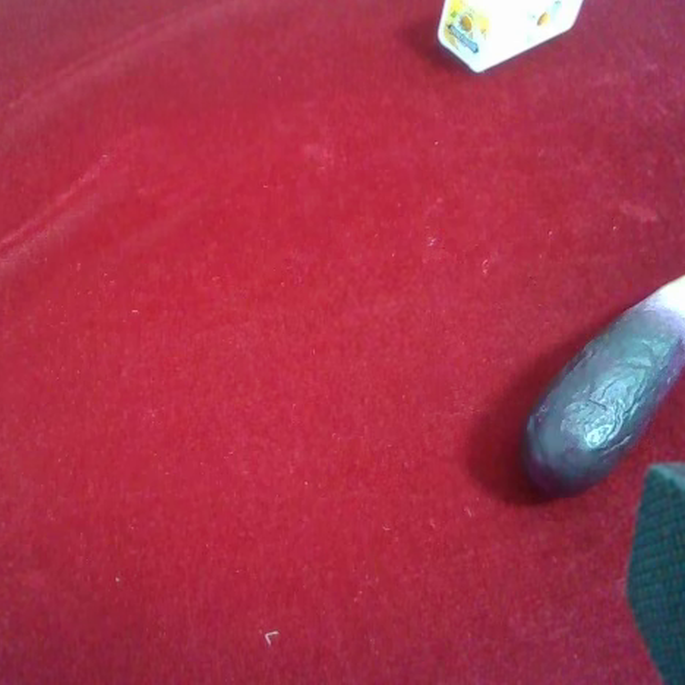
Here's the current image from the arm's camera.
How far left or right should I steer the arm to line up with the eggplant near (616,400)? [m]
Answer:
right 0.154 meters
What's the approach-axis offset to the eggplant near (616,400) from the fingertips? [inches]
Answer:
8.9 inches
